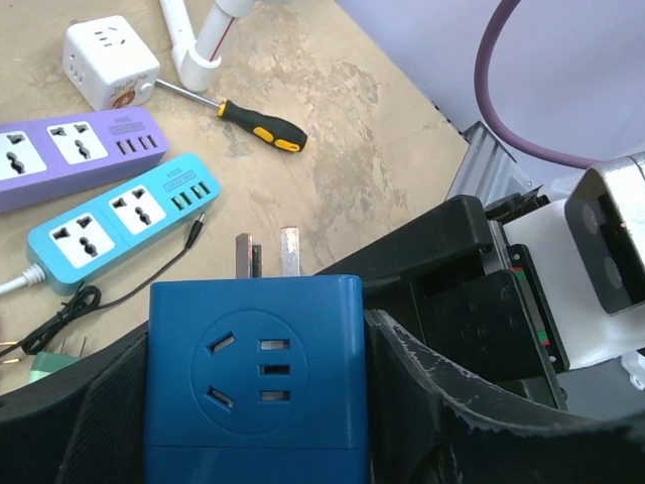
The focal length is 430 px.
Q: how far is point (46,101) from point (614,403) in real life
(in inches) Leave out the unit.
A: 32.7
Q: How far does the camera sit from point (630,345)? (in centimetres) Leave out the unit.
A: 15.1
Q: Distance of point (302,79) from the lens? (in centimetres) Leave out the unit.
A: 55.7
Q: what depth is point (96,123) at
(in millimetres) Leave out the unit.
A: 334
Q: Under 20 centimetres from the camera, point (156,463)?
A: Yes.
